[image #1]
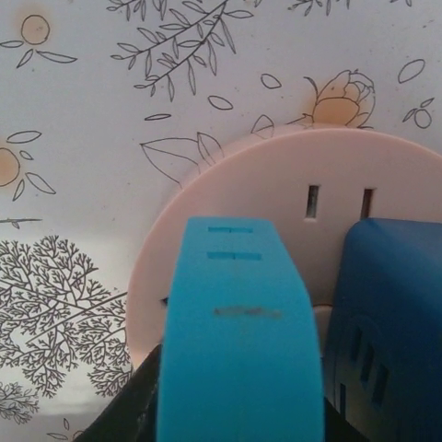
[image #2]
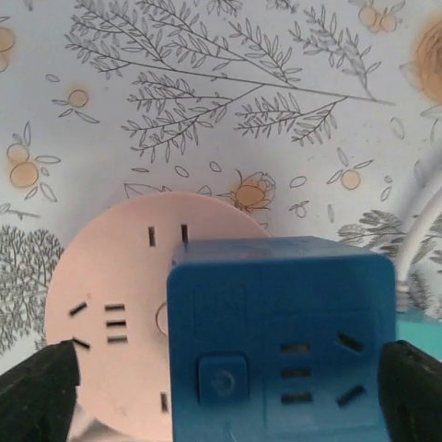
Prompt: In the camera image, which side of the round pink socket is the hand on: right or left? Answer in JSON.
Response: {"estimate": "right"}

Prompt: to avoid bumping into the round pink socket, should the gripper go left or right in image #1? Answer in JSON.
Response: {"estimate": "left"}

